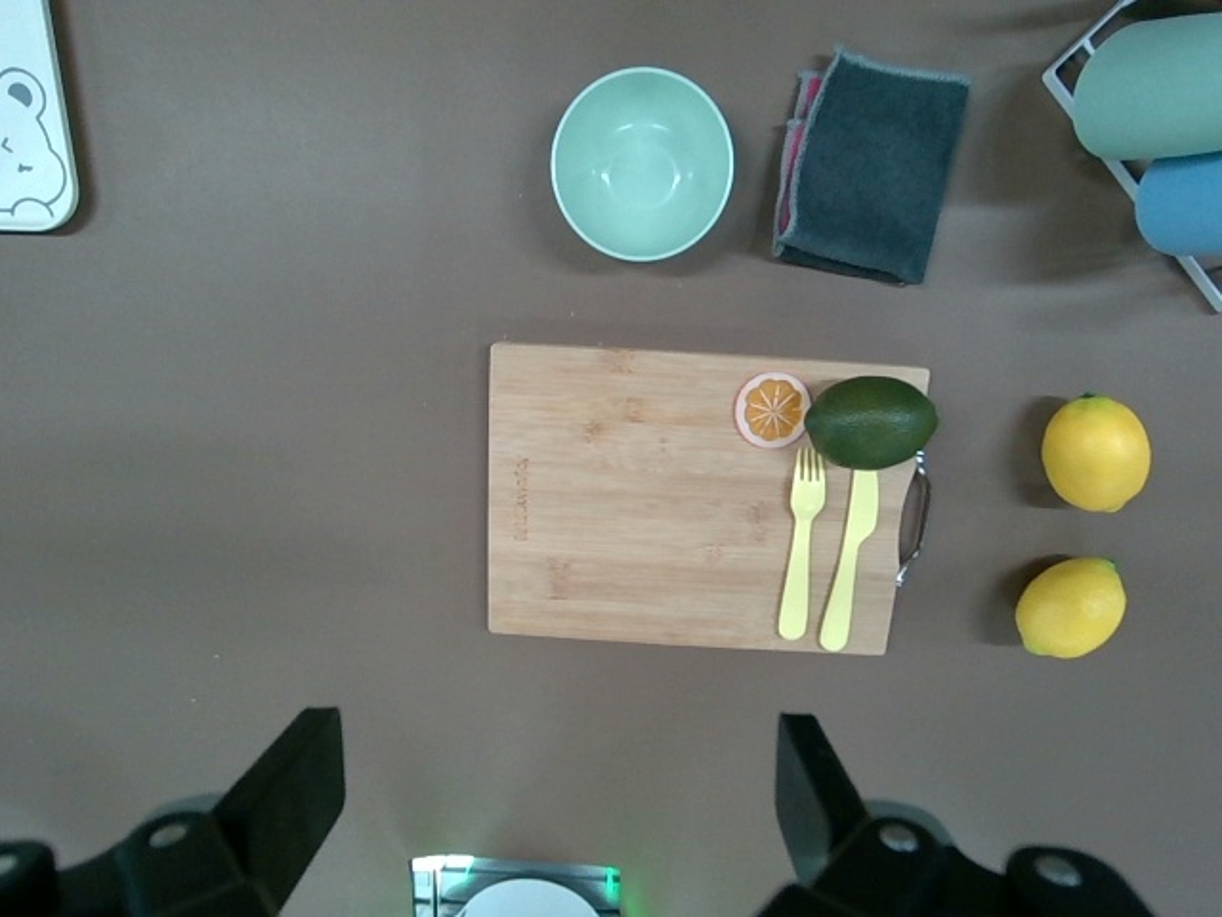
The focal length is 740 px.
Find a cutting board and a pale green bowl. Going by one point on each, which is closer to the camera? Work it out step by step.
Cutting board: pixel (642, 524), depth ≈ 58.2 cm
Pale green bowl: pixel (642, 151), depth ≈ 51.3 cm
Comparison: 51.3 < 58.2
Answer: pale green bowl
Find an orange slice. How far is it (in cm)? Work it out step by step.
Position in the image: (774, 402)
Edge pixels: (773, 373), (773, 447)
Size in the image = 447 − 373 = 74 px
Physical size ≈ 5.6 cm
Depth = focal length × physical size / size in the image = 740 × 5.6 / 74 = 56.0 cm
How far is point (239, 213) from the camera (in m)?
0.548
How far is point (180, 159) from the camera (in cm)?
54.0
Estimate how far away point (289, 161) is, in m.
0.538
